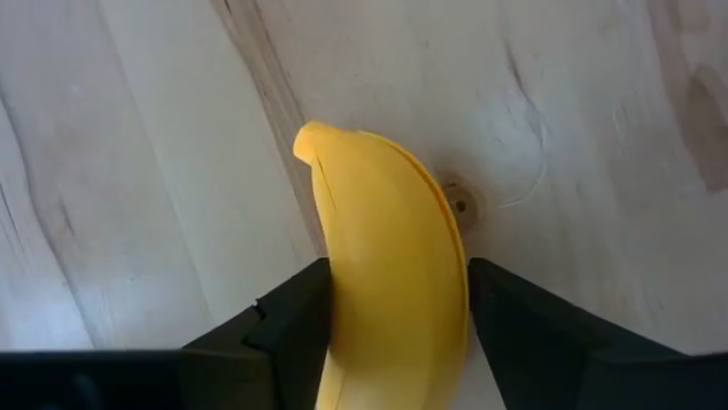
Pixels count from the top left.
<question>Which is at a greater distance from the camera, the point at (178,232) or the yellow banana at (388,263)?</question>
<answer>the point at (178,232)</answer>
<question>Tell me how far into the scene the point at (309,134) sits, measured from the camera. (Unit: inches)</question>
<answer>3.8 inches</answer>
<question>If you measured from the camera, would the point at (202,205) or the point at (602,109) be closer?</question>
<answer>the point at (602,109)</answer>
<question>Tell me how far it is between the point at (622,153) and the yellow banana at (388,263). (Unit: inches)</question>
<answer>2.8 inches</answer>
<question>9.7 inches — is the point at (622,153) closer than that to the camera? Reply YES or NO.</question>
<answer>YES</answer>
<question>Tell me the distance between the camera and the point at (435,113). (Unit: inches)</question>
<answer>4.3 inches</answer>
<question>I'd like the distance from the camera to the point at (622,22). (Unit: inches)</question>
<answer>3.9 inches</answer>
